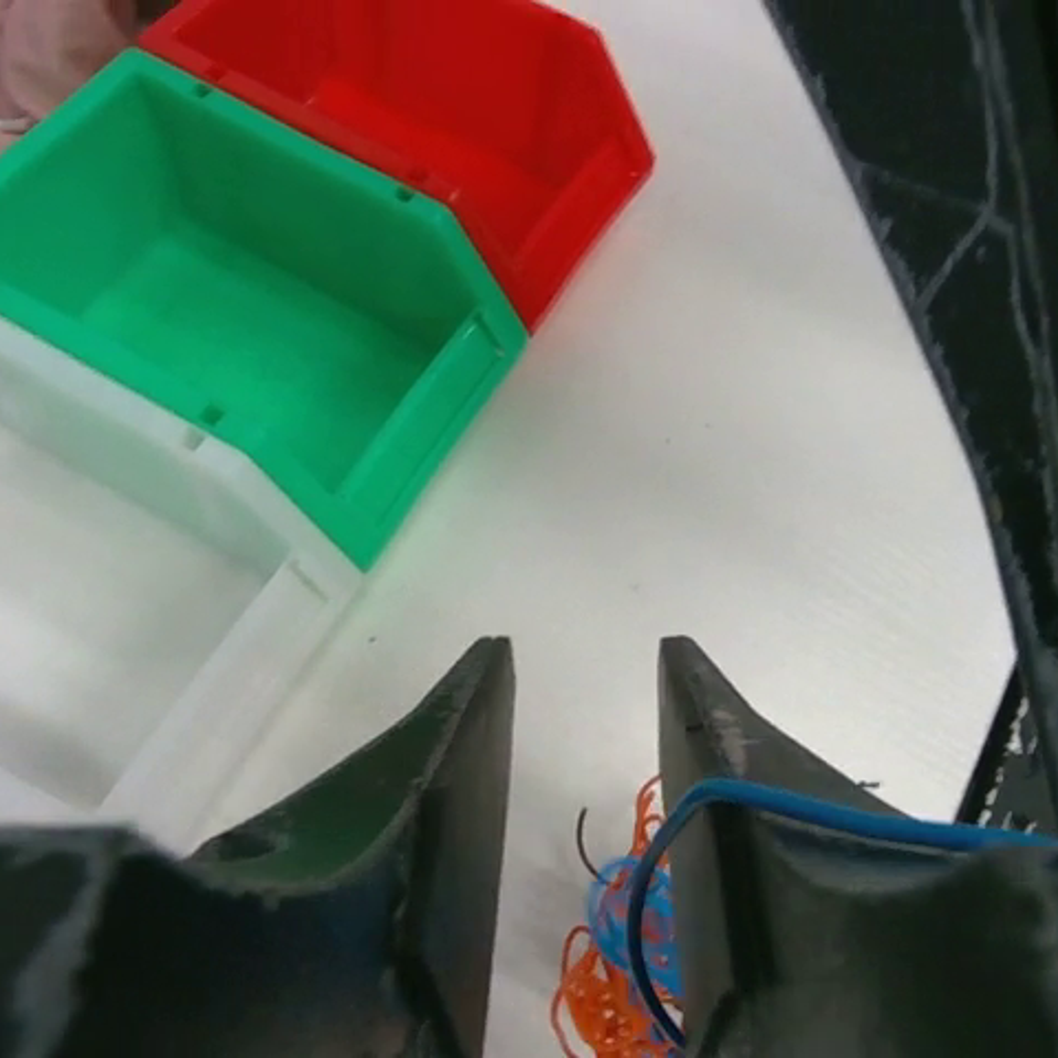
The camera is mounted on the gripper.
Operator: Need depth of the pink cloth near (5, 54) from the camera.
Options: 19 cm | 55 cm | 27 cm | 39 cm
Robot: 39 cm
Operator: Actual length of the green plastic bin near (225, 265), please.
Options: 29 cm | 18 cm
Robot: 18 cm
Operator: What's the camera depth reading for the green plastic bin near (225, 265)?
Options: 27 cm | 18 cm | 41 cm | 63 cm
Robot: 41 cm
